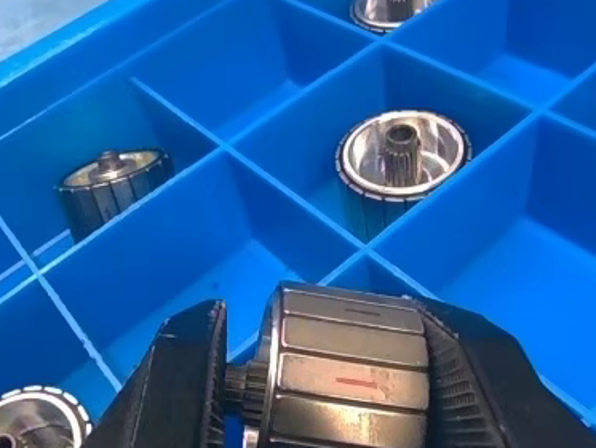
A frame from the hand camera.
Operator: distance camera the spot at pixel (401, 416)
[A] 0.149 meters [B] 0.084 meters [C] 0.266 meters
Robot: B
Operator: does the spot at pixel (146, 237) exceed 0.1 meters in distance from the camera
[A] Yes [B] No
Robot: A
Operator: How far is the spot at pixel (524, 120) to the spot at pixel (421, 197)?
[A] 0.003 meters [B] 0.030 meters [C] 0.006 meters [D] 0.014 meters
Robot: B
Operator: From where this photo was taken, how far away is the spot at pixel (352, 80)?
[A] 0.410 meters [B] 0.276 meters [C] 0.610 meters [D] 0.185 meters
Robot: D
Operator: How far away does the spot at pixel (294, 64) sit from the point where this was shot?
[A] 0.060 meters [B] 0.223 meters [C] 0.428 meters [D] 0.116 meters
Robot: B
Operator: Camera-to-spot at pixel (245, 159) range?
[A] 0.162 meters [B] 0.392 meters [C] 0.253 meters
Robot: A
